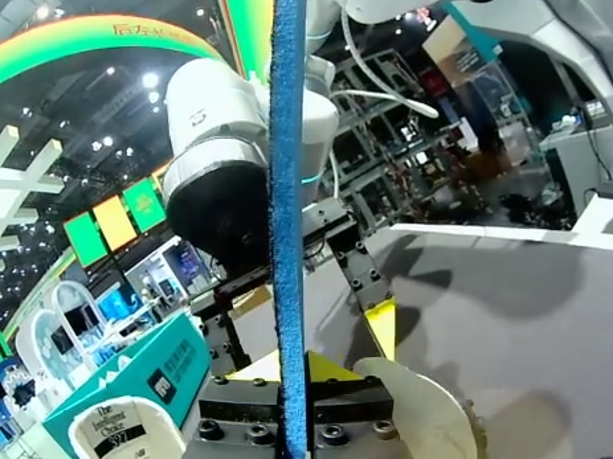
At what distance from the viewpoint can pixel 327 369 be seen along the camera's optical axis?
3.67 inches

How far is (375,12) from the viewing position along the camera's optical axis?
0.27m

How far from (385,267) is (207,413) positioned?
542mm

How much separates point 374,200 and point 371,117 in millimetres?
741

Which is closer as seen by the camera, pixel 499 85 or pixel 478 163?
pixel 499 85

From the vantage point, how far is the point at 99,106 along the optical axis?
385.2 cm

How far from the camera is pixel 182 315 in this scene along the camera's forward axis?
599 mm

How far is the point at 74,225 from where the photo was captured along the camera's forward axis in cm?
491.4

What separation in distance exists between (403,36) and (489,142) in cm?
288.2

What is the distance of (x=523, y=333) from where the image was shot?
0.18 metres

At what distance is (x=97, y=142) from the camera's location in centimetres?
448.3

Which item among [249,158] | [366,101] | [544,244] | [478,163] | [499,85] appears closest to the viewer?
[249,158]

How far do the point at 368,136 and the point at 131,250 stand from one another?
5.91 metres

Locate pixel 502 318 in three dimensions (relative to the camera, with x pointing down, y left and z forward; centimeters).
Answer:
(8.7, -20.1, 22.5)

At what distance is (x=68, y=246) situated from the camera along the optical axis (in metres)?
4.84

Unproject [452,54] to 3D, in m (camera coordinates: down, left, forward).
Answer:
(-3.074, -2.485, 3.666)

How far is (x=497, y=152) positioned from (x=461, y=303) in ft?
11.66

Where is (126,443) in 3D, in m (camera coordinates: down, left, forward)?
(0.116, 0.101, 0.096)

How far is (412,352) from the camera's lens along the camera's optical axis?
27.2cm

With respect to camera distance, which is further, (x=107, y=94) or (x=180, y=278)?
(x=180, y=278)

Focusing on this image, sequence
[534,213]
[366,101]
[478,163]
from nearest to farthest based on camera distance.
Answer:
[534,213] < [366,101] < [478,163]

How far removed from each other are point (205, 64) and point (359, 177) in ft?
6.82

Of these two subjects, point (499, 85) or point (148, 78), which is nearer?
point (499, 85)
